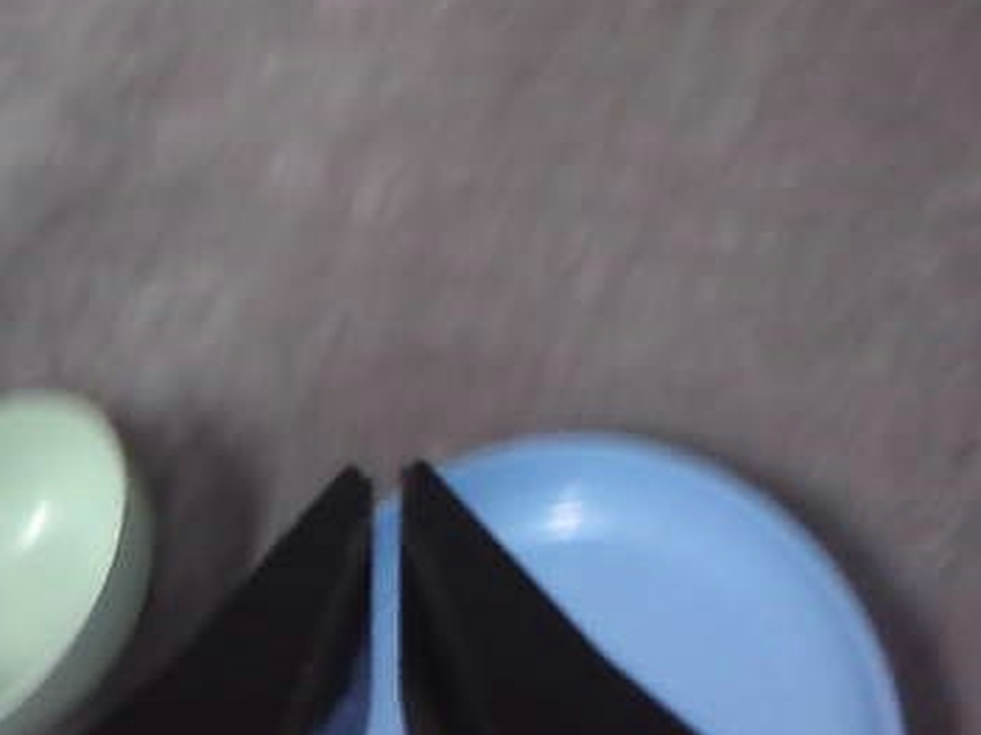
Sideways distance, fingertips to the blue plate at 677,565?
right 93 millimeters
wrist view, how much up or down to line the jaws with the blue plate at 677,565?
down 177 millimeters
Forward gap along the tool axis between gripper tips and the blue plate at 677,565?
225 millimeters
